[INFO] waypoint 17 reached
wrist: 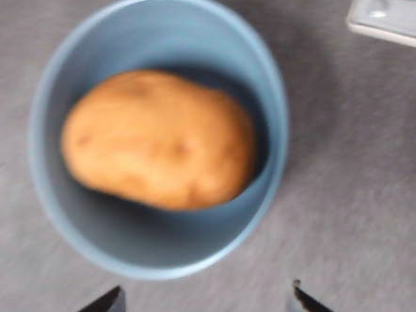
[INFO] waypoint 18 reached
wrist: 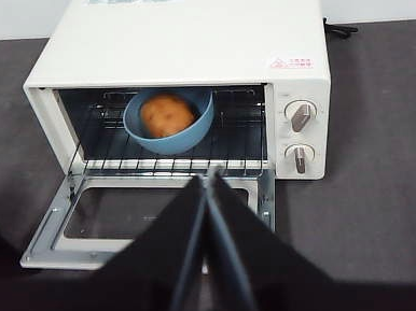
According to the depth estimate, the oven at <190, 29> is 62 centimetres from the camera.
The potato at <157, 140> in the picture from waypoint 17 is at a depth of 18 centimetres.
